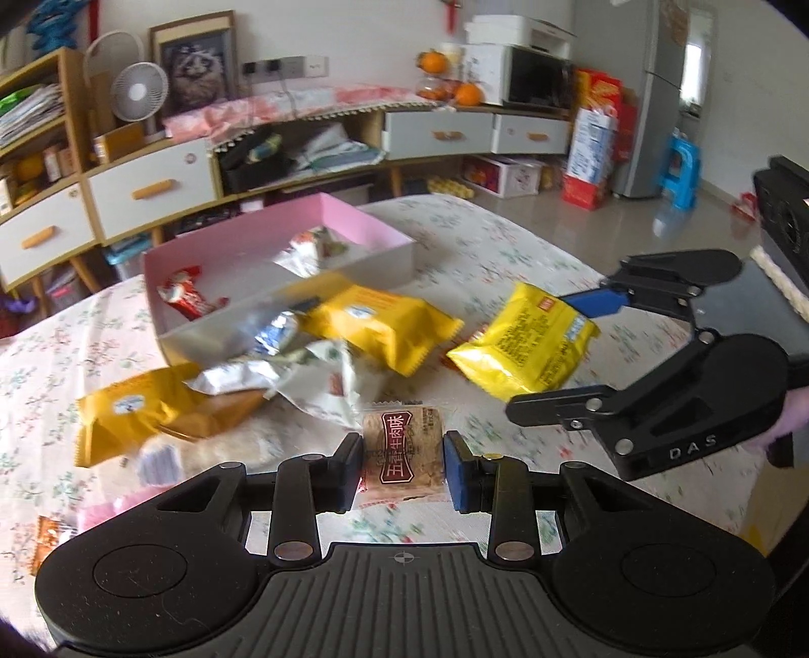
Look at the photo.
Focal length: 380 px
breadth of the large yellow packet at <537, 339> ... 5.0cm
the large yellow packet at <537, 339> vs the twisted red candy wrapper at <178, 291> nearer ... the large yellow packet
